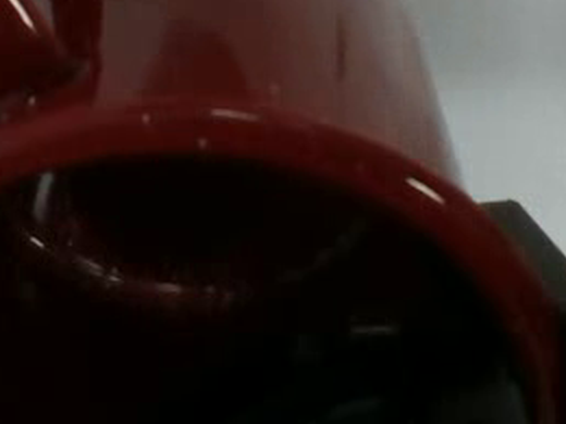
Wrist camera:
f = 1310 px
Along the camera's viewing axis, the point at (551, 322) is 0.152 m out.
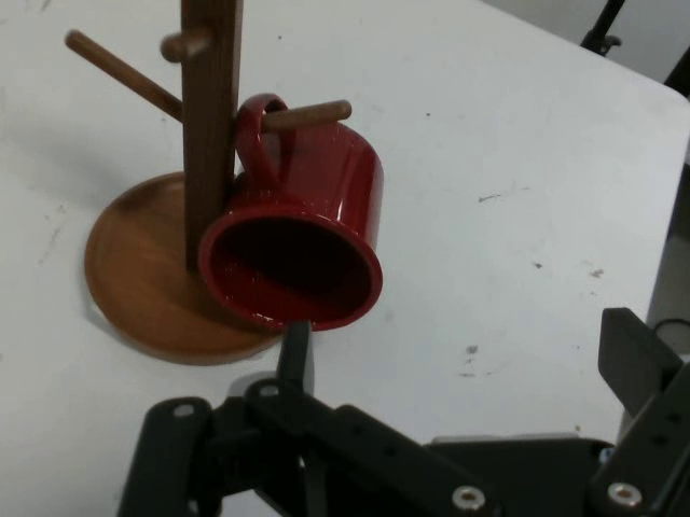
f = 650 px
Along the camera's viewing axis, the point at (36, 344) is 0.385 m out.
